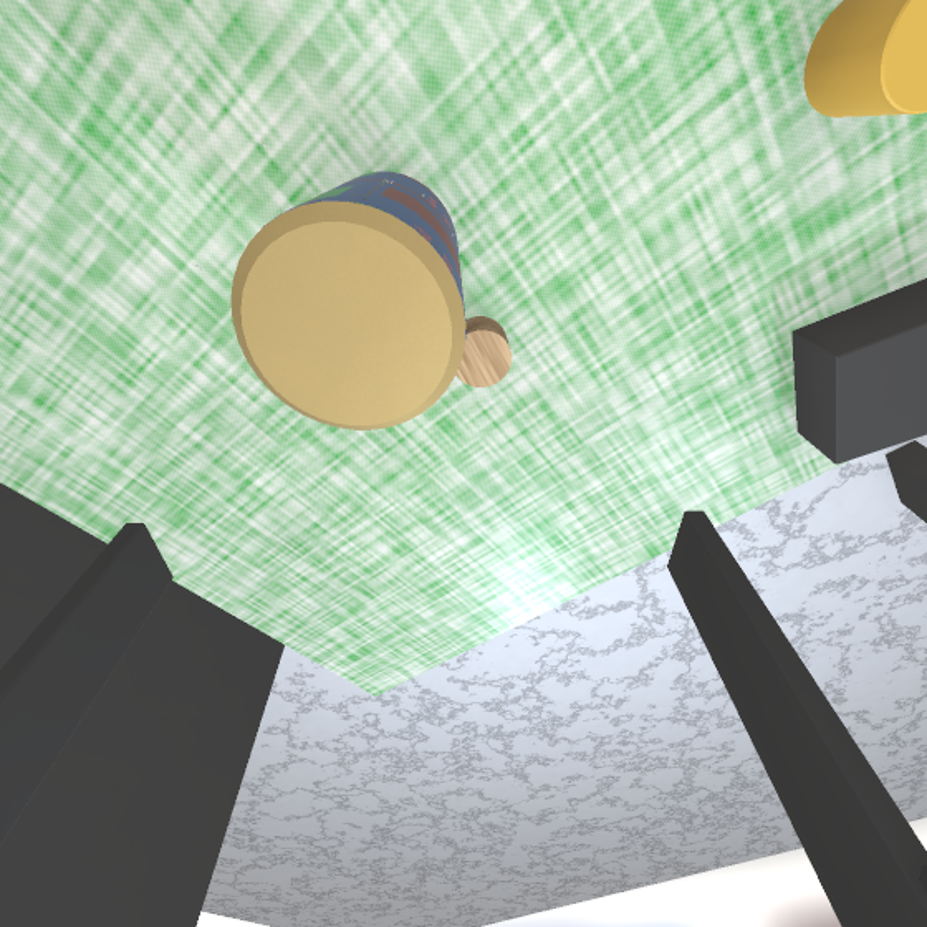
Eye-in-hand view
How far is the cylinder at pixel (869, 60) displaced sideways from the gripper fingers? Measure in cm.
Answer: right 15.4
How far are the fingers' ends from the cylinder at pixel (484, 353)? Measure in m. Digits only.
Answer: 0.167
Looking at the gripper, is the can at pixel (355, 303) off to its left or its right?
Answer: left
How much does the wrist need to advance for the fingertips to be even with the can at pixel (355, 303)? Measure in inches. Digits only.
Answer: 2.5
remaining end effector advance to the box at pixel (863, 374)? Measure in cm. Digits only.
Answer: 15.2
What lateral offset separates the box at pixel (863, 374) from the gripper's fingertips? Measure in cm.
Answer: right 21.1
